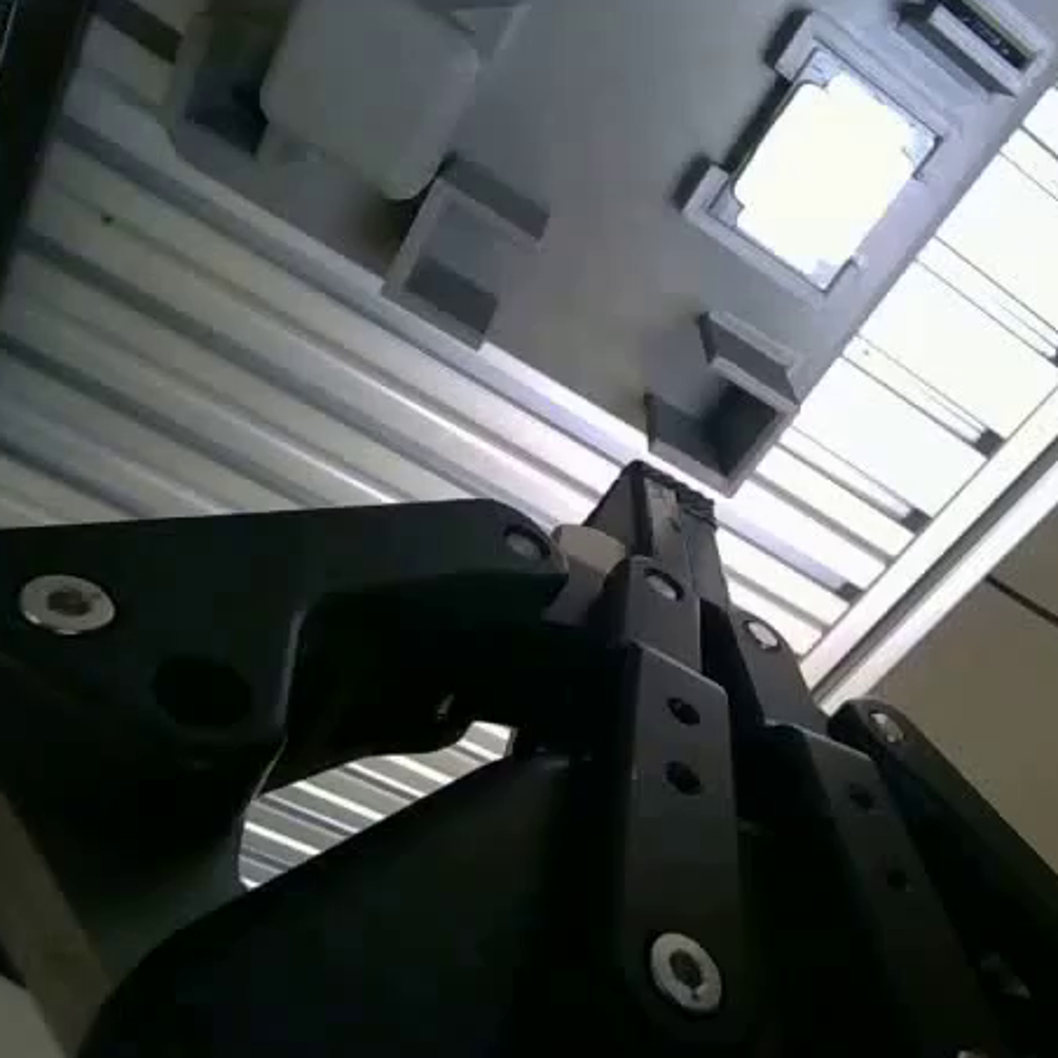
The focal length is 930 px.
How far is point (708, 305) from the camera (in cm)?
30.7
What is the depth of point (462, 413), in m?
0.33
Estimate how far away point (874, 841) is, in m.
0.08
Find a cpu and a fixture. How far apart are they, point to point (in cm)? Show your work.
Cpu: at (825, 179), depth: about 27.3 cm
Fixture: at (581, 134), depth: about 27.9 cm
Gap in the image plane: about 7.4 cm
Depth gap = 27.9 - 27.3 = 0.6 cm
Distance = sqrt(gap in the image plane^2 + depth gap^2) = sqrt(7.4^2 + 0.6^2) = 7.4 cm
